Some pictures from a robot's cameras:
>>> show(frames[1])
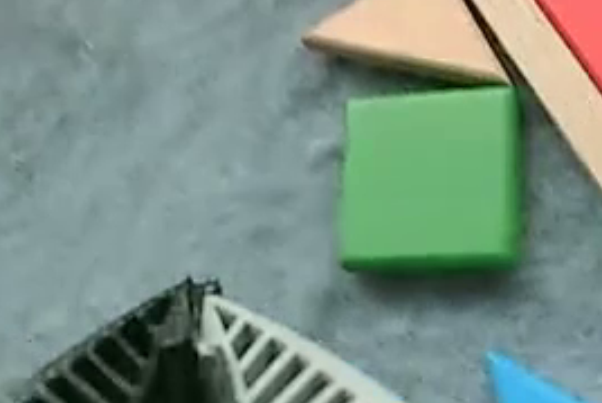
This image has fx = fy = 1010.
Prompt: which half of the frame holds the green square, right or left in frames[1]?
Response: right

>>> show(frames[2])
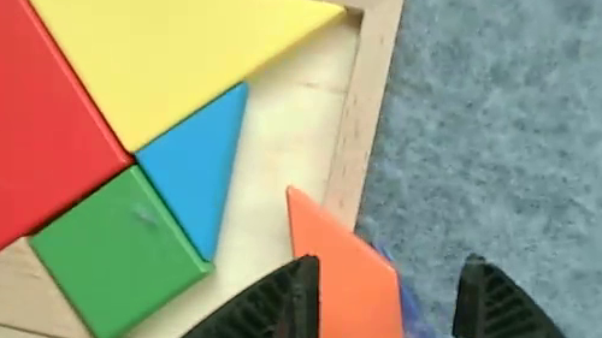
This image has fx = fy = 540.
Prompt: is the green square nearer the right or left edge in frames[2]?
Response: left

